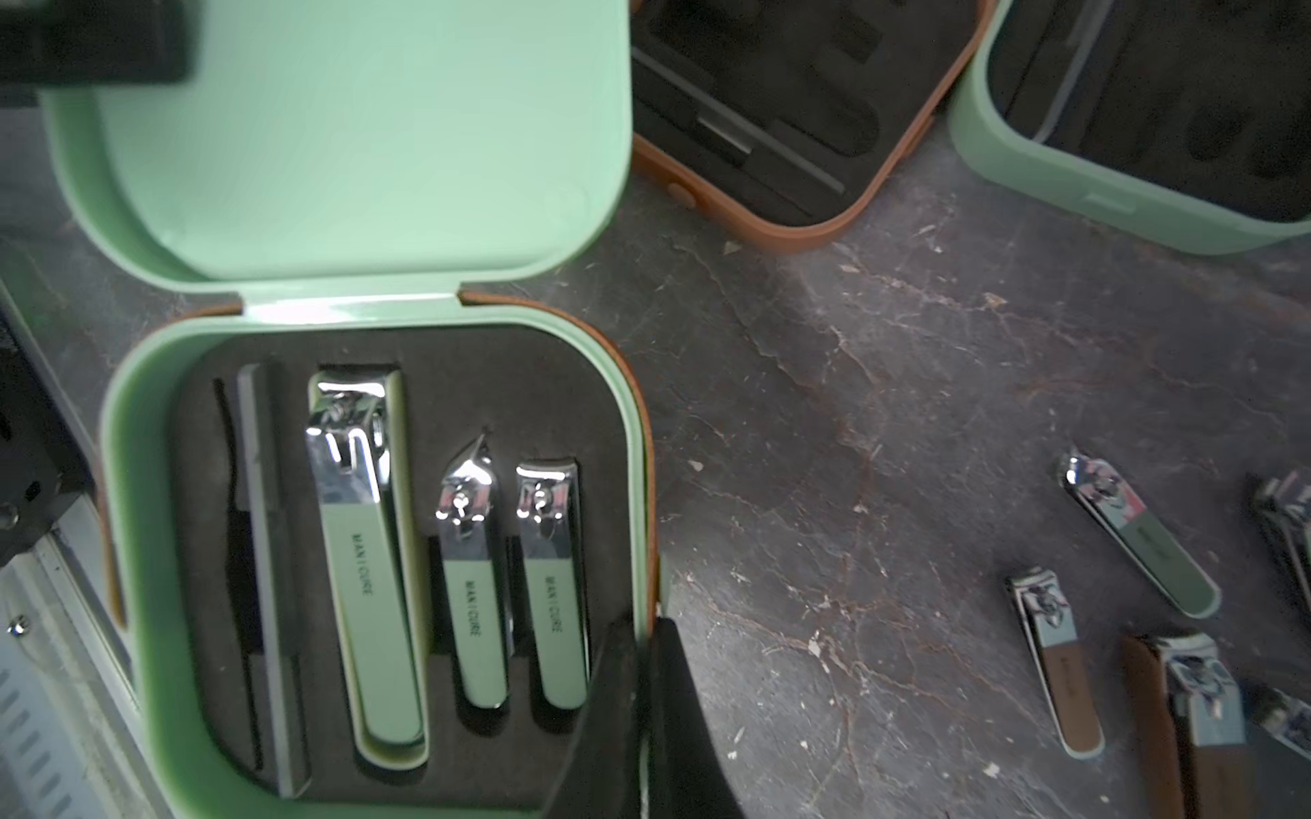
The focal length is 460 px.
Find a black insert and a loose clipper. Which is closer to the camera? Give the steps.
Black insert: at (567, 396), depth: about 9.2 cm
Loose clipper: at (1056, 667), depth: about 14.3 cm
Depths: 9.2 < 14.3
Closer: black insert
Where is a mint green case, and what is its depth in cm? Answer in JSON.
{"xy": [369, 176], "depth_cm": 8.7}
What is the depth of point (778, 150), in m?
0.157
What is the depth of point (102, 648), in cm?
21.8
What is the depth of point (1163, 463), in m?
0.149
